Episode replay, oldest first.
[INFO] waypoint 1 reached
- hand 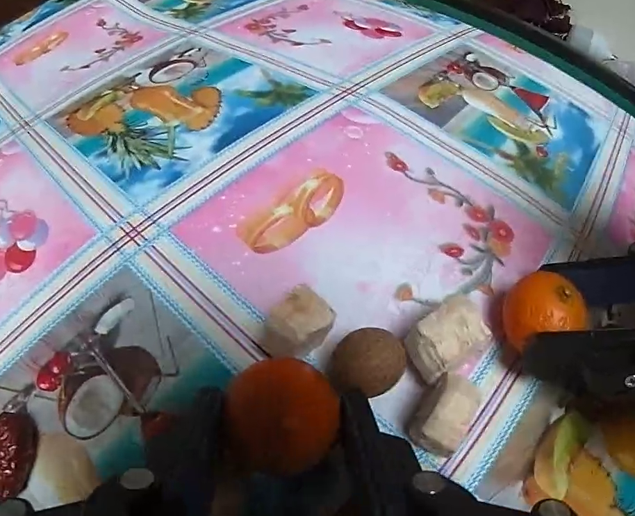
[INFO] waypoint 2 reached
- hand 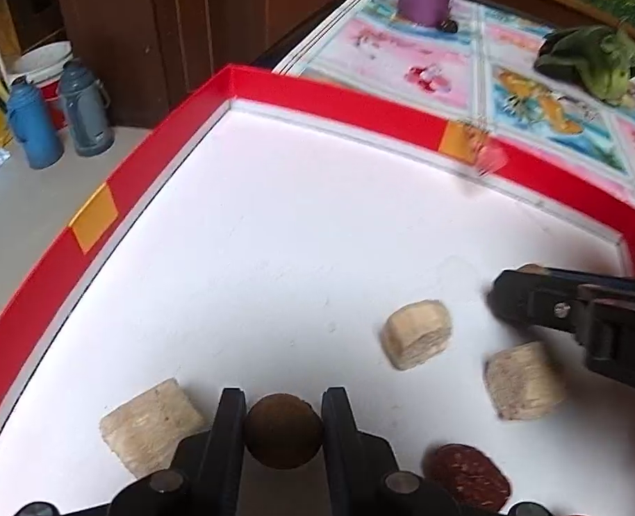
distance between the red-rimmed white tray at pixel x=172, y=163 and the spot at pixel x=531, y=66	38 cm
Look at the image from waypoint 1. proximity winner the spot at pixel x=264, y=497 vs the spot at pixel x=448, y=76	the spot at pixel x=264, y=497
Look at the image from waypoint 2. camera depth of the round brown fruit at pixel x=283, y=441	10 cm
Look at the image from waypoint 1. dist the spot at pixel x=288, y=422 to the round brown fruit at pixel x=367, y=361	3 cm
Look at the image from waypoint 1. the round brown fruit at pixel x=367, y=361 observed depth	12 cm
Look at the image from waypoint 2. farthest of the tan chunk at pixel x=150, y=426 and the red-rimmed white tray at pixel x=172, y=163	the red-rimmed white tray
